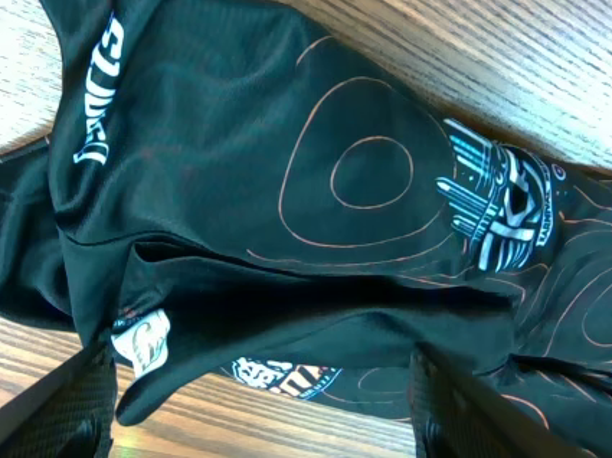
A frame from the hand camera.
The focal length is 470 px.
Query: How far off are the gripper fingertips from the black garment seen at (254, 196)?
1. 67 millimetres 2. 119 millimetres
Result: 1
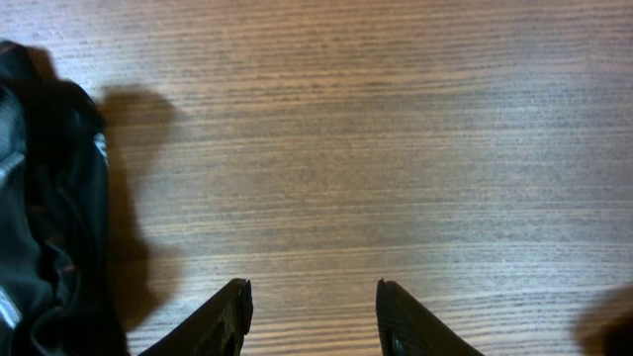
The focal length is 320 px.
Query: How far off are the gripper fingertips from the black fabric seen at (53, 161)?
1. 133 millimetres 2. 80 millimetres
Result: 1
